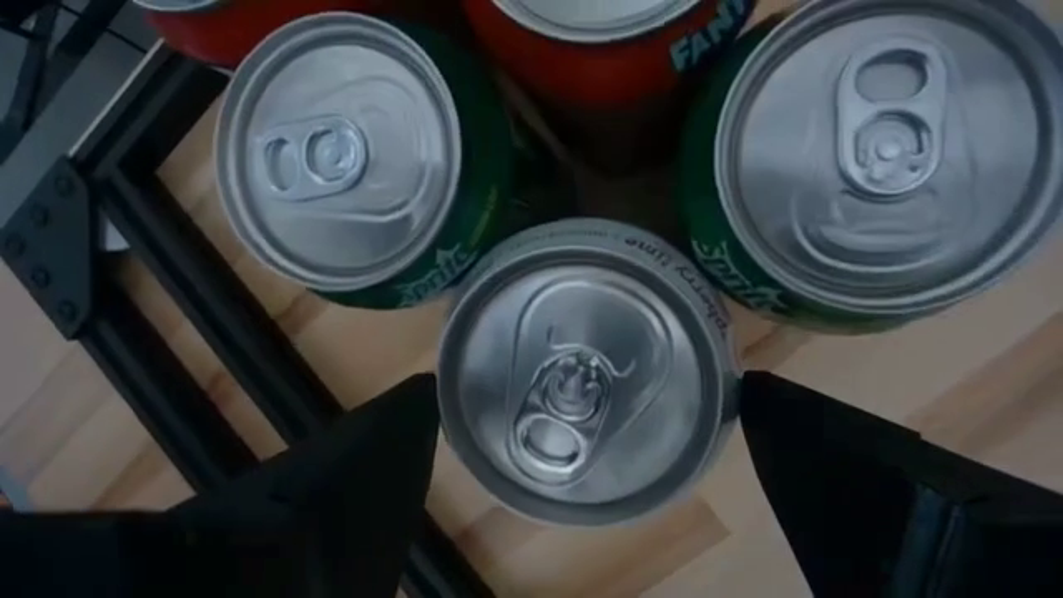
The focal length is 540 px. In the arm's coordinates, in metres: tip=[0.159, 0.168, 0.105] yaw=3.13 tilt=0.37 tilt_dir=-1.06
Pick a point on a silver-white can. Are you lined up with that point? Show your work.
Silver-white can: pixel (588, 364)
Spot straight below the gripper: (585, 398)
Offset right in the picture ≈ 0.001 m
Offset up in the picture ≈ 0.008 m
Picture right, in the arm's axes = (cos(yaw), sin(yaw)) = (cos(3.13), sin(3.13)) = (-1.000, 0.012)
Picture up, in the arm's axes = (-sin(yaw), cos(yaw)) = (-0.012, -1.000)
Move = offset right × picture right + offset up × picture up = 0.001 × (-1.000, 0.012) + 0.008 × (-0.012, -1.000) = (-0.001, -0.008) m
Goal = tip + move = (0.159, 0.168) + (-0.001, -0.008) = (0.158, 0.160) m
Length of the move = √((-0.001)² + (-0.008)²) = 0.008 m
Lined up (within 0.02 m)? 0.008 < 0.02, so yes
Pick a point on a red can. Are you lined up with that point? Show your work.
Red can: pixel (603, 57)
Spot straight below the gripper: (585, 398)
Offset right in the picture ≈ 0.004 m
Offset up in the picture ≈ 0.065 m
Picture right, in the arm's axes = (cos(yaw), sin(yaw)) = (cos(3.13), sin(3.13)) = (-1.000, 0.012)
Picture up, in the arm's axes = (-sin(yaw), cos(yaw)) = (-0.012, -1.000)
Move = offset right × picture right + offset up × picture up = 0.004 × (-1.000, 0.012) + 0.065 × (-0.012, -1.000) = (-0.005, -0.065) m
Goal = tip + move = (0.159, 0.168) + (-0.005, -0.065) = (0.154, 0.103) m
Length of the move = √((-0.005)² + (-0.065)²) = 0.065 m
Lined up (within 0.02 m)? 0.065 ≥ 0.02, so no
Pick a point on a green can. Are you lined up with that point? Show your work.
Green can: pixel (371, 155)
Spot straight below the gripper: (585, 398)
Offset right in the picture ≈ -0.041 m
Offset up in the picture ≈ 0.049 m
Picture right, in the arm's axes = (cos(yaw), sin(yaw)) = (cos(3.13), sin(3.13)) = (-1.000, 0.012)
Picture up, in the arm's axes = (-sin(yaw), cos(yaw)) = (-0.012, -1.000)
Move = offset right × picture right + offset up × picture up = -0.041 × (-1.000, 0.012) + 0.049 × (-0.012, -1.000) = (0.040, -0.049) m
Goal = tip + move = (0.159, 0.168) + (0.040, -0.049) = (0.199, 0.119) m
Length of the move = √(0.040² + (-0.049)²) = 0.063 m
Lined up (within 0.02 m)? 0.063 ≥ 0.02, so no
